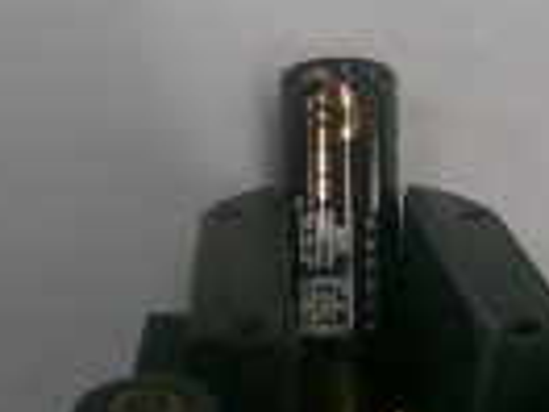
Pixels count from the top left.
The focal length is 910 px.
[INFO] which nearer the spot at (126, 372) or the spot at (239, 297): the spot at (239, 297)
[INFO] the battery near (338, 247) depth from viewpoint: 0.092 m
[INFO] depth of the spot at (60, 97): 0.118 m
[INFO] closer one (the spot at (97, 401), the spot at (189, 160)): the spot at (97, 401)
[INFO] lens-to-spot at (476, 343) distance: 0.074 m
[INFO] the spot at (476, 230) camera depth: 0.087 m
